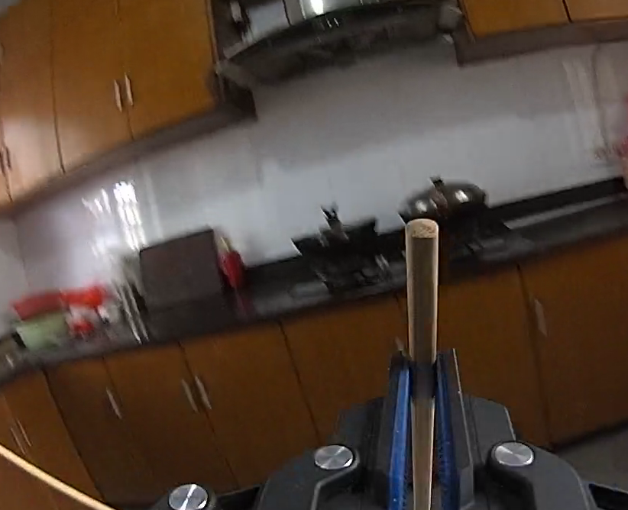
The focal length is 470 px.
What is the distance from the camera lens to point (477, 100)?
1762 mm

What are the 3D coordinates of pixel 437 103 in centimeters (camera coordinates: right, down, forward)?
(48.3, -61.8, 180.0)

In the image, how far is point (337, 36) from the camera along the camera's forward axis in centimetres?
149.4

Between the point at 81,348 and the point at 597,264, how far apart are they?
1.916 m

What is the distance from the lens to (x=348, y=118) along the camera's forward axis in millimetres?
1885

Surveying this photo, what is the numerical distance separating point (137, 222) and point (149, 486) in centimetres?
118.3

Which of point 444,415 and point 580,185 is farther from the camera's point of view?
point 580,185

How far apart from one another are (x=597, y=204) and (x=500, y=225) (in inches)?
16.40

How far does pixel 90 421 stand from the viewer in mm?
1712

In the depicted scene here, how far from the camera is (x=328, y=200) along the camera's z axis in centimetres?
194.4

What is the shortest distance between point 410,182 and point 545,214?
1.865ft

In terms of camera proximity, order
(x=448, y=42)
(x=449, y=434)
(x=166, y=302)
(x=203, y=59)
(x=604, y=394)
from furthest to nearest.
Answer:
(x=166, y=302) > (x=448, y=42) > (x=203, y=59) > (x=604, y=394) > (x=449, y=434)

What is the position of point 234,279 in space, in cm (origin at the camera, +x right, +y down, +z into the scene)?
(-33.8, 10.1, 198.5)

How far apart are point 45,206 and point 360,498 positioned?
106.89 inches

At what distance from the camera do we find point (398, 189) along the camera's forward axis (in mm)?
1878

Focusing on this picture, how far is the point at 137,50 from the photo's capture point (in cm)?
165.2

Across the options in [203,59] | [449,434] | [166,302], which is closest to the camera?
[449,434]

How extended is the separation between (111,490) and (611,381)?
80.49 inches

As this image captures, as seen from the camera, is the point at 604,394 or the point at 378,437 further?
the point at 604,394

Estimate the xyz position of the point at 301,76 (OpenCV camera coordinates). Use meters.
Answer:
(-0.076, -0.741, 1.891)

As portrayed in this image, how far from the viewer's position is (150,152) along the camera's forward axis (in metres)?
2.001

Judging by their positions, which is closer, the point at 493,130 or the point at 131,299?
the point at 493,130

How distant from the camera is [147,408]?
1.624 metres
